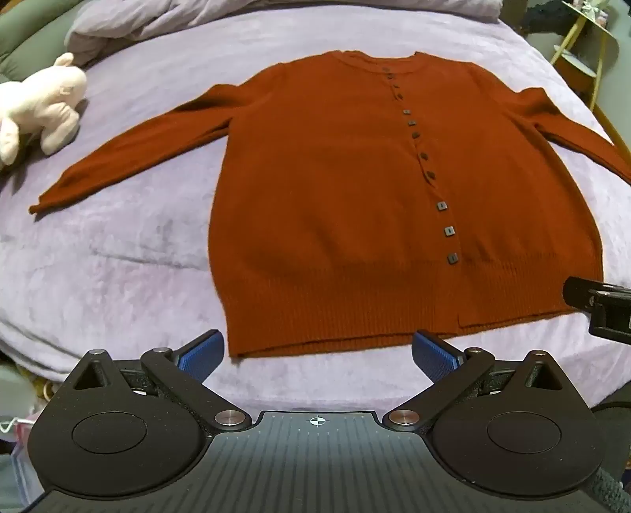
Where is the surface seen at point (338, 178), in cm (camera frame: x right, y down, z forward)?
(2.4, -9.1, 31.3)

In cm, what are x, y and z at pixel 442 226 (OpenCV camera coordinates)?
(13.0, -3.6, 28.2)

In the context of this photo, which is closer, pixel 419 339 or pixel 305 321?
pixel 419 339

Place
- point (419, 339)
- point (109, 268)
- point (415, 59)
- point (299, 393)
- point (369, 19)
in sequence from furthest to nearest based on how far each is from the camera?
point (369, 19)
point (415, 59)
point (109, 268)
point (299, 393)
point (419, 339)

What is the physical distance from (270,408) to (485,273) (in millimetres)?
245

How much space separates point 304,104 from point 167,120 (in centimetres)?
23.1

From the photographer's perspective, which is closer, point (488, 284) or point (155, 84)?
point (488, 284)

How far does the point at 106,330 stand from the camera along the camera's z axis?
0.273 meters

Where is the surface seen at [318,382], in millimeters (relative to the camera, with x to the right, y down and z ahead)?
(3, 107, 245)

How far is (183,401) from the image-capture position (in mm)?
67

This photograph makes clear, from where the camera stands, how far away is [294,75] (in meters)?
0.430

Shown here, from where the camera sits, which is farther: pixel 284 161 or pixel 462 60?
pixel 462 60

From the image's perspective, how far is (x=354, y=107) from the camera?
0.373 meters

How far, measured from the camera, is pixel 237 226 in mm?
297

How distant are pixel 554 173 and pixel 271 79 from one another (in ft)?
1.550

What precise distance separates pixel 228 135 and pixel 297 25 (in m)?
0.479

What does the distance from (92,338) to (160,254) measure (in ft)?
0.458

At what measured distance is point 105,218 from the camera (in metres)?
0.324

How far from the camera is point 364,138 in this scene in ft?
1.113

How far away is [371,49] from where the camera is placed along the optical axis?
1.549ft

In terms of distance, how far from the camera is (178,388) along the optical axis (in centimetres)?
7.2

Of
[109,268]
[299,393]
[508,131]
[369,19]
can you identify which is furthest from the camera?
[369,19]

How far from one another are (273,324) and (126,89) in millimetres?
666
